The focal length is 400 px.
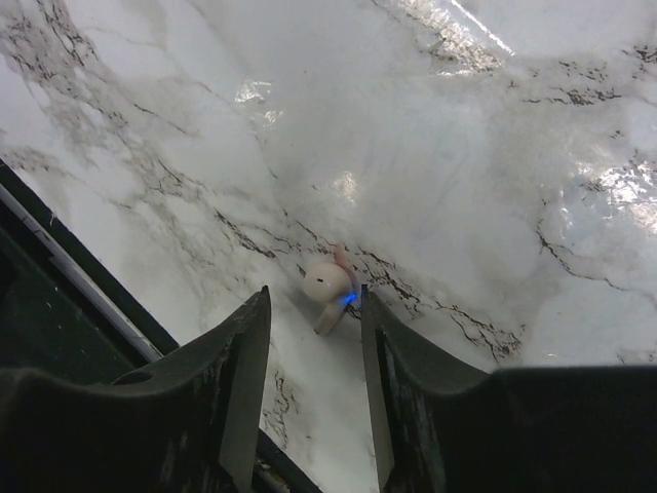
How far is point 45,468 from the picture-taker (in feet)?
0.124

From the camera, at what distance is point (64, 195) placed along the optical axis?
18.9 cm

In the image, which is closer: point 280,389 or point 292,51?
point 292,51

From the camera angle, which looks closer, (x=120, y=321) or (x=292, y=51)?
(x=292, y=51)

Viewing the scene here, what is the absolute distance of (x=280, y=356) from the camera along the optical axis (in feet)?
0.574

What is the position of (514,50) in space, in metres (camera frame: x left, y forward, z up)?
(-0.055, 0.119, 0.059)

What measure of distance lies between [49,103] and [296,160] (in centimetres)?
12.0

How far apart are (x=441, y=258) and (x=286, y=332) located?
72mm

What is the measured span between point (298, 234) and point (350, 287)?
0.029 meters

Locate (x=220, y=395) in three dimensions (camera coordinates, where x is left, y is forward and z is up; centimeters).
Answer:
(2.2, 8.1, -3.0)

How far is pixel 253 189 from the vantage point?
0.158 metres

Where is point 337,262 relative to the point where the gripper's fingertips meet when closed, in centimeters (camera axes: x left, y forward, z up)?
(-0.8, 0.6, 1.4)

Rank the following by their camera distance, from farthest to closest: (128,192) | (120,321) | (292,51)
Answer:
(120,321), (128,192), (292,51)

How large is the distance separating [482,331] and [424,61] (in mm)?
94

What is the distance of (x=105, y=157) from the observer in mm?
176

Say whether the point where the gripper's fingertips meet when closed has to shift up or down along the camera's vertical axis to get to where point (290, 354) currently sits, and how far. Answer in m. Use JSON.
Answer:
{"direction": "down", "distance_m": 0.026}

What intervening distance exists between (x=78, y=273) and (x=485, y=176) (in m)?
0.198

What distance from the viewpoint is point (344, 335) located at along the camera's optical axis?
6.40 inches

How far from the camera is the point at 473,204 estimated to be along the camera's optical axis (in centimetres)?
13.4

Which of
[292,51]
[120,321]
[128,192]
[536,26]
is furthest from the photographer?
[120,321]

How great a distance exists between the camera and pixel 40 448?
0.037 m

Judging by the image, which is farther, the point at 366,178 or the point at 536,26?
the point at 366,178

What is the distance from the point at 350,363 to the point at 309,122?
9.5cm

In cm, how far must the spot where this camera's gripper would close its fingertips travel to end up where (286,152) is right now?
5.6

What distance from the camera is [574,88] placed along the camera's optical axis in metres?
0.117

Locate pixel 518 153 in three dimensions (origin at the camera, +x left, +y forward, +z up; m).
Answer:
(-0.059, 0.126, 0.030)

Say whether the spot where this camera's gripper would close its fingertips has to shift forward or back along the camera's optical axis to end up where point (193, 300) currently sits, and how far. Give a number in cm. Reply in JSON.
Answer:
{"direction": "forward", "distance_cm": 3.3}
